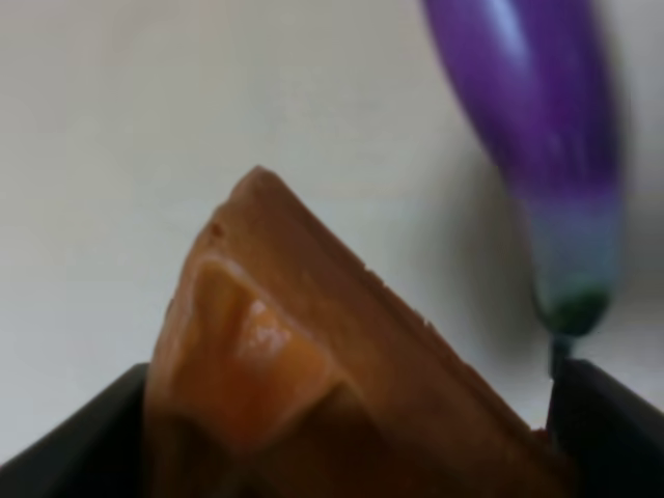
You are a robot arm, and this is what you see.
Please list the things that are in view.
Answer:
In view are a brownish-orange wedge-like object, an elongated purple object with a pale and green end, dark gripper parts at the lower edge, and a pale surface.
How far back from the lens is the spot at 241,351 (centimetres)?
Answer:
Approx. 8.8 cm
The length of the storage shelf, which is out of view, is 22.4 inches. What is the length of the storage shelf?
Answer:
The storage shelf is 22.4 inches long.
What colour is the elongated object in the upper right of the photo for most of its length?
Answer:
It is mostly purple.
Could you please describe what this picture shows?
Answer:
The picture shows a close, blurry view of a brownish-orange object between dark gripper fingers, with a purple, eggplant-like object lying on a pale surface behind it.
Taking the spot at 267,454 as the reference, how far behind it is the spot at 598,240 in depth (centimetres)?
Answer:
Approx. 13.1 cm
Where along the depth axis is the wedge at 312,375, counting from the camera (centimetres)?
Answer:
Approx. 8.4 cm
